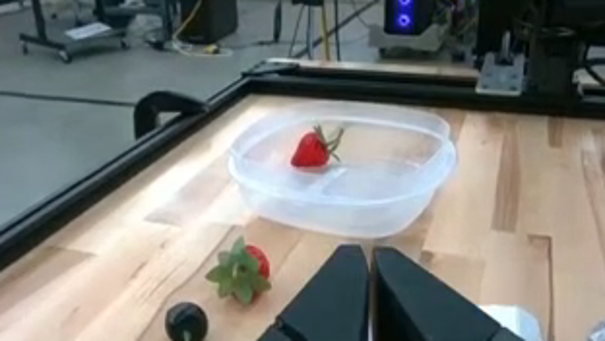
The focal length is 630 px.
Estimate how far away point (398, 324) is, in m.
0.08
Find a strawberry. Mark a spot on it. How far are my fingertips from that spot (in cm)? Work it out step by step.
Where the fingertips would meet: pixel (368, 272), depth ≈ 11.0 cm
Strawberry: pixel (241, 272), depth ≈ 39.7 cm
Ahead = object depth - fingertip depth = 39.7 - 11.0 = 28.7 cm
Right of the fingertips ≈ -5.3 cm
Down from the fingertips ≈ 5.0 cm
Straight-line distance = √(ahead² + right² + down²) = √(28.7² + (-5.3)² + 5.0²) = 29.6 cm
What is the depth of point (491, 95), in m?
0.73
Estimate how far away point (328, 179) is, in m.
0.53
